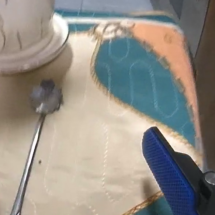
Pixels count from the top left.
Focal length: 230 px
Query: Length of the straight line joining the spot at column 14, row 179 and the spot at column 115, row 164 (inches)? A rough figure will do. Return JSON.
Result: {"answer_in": 3}
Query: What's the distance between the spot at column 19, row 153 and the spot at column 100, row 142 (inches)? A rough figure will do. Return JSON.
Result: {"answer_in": 2}
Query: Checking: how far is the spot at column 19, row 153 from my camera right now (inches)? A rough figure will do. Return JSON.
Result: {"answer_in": 6}
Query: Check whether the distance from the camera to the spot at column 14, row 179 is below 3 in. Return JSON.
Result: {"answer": false}
